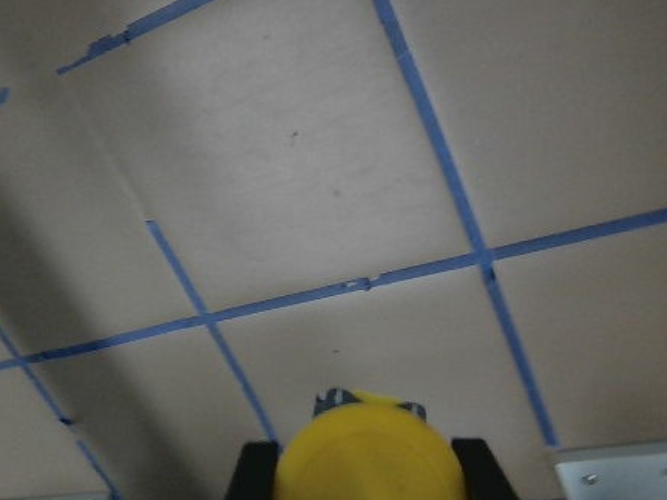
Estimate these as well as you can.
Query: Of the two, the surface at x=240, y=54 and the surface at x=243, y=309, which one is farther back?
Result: The surface at x=243, y=309 is the more distant one.
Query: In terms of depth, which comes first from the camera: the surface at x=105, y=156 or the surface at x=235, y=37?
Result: The surface at x=235, y=37 is nearer.
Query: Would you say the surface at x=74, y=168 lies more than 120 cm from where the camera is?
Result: no
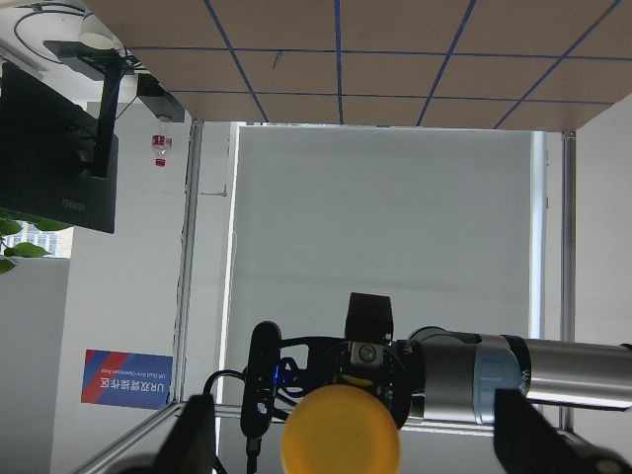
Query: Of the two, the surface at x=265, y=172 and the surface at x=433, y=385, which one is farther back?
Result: The surface at x=265, y=172 is the more distant one.
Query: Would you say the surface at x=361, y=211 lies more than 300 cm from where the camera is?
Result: no
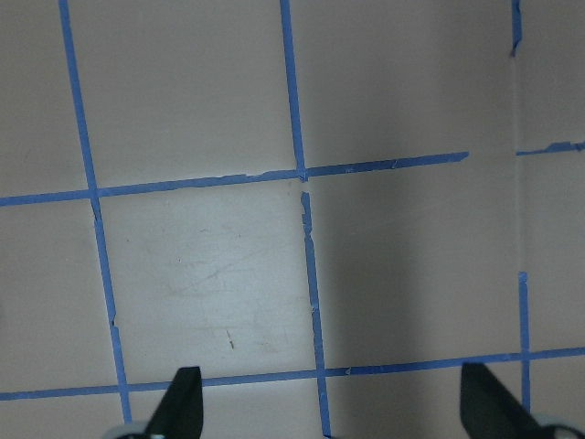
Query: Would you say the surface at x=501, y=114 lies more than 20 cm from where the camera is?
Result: yes
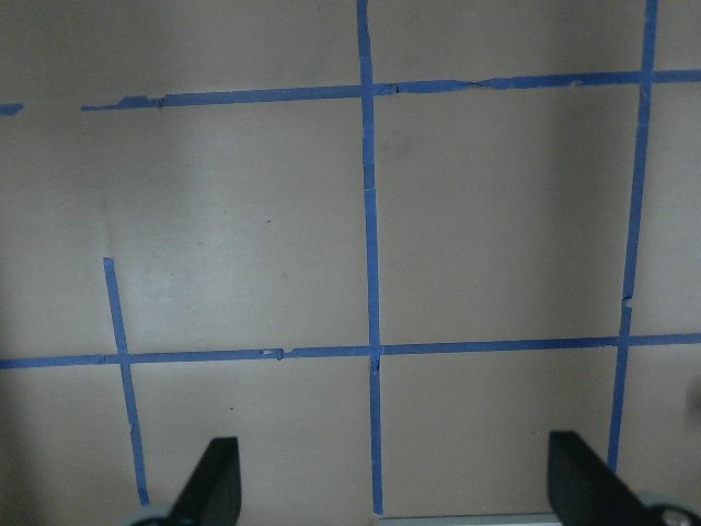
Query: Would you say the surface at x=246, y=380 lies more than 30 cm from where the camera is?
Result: yes
